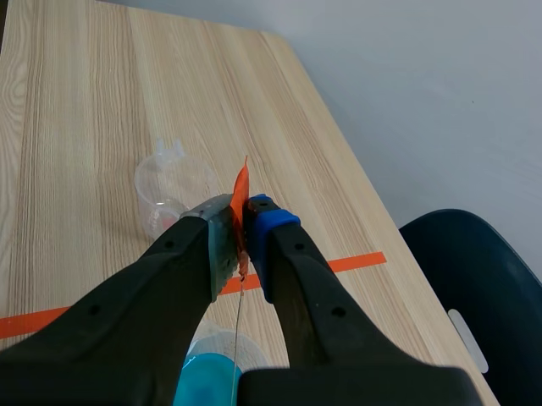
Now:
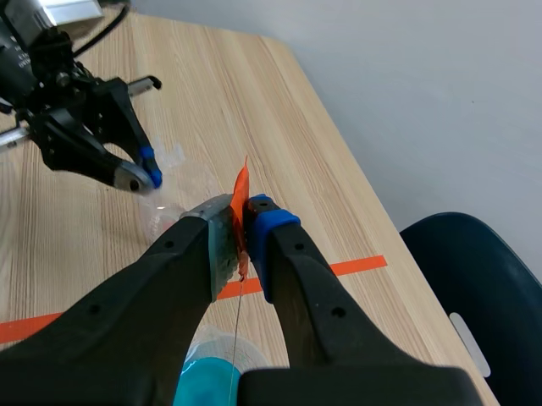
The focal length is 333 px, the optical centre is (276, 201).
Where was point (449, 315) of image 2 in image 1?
[447, 311]
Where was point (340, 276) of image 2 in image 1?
[339, 273]
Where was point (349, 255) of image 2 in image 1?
[348, 252]
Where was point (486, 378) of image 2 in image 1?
[484, 374]
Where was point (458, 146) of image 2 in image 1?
[458, 143]
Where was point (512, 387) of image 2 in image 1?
[510, 383]
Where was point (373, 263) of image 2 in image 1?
[372, 259]
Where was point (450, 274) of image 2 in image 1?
[450, 271]
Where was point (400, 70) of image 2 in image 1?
[401, 67]
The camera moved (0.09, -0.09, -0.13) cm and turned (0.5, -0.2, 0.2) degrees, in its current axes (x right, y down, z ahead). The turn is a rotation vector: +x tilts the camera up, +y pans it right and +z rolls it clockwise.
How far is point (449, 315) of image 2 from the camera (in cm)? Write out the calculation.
Match in image 1: (447, 311)
Lens distortion: small
Without the rotation = (447, 311) rotated by (-0.5, 0.2, -0.2) degrees = (449, 314)
Shift in y = 314 − 315 = -1 px, too small to triangulate
Estimated depth ≈ 60.0 cm
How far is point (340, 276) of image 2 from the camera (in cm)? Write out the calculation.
Match in image 1: (339, 273)
Lens distortion: small
Without the rotation = (339, 273) rotated by (-0.5, 0.2, -0.2) degrees = (341, 276)
Shift in x = 341 − 340 = 1 px, too small to triangulate
Estimated depth ≈ 49.9 cm
